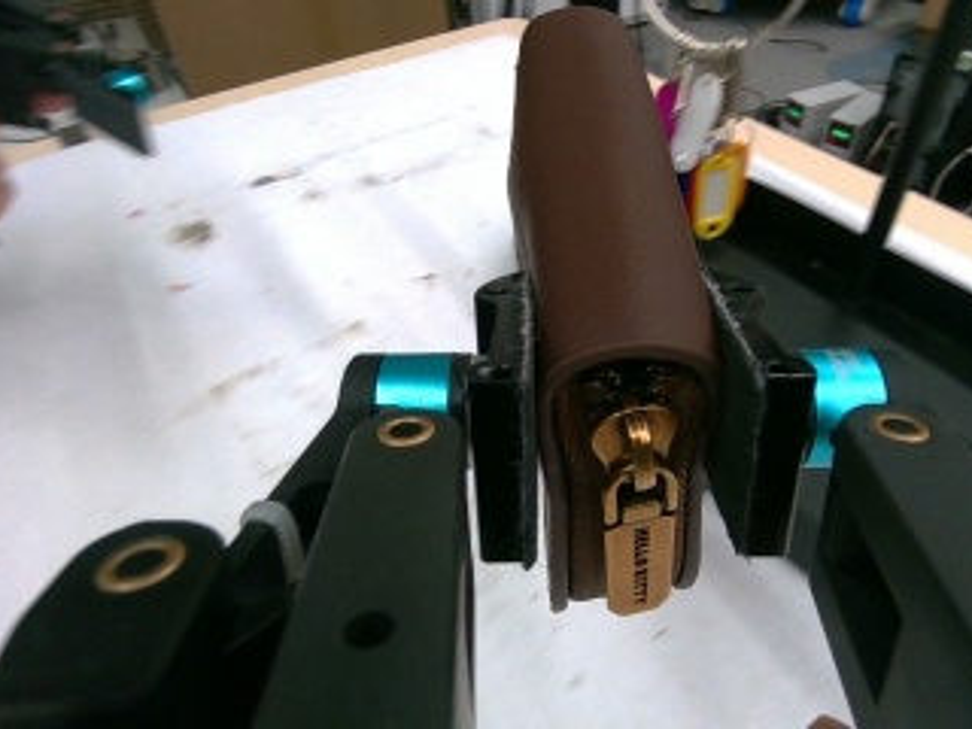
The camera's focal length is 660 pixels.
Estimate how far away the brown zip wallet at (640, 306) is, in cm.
10.1
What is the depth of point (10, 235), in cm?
39.6
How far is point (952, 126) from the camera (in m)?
1.372
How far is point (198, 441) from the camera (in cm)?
28.2
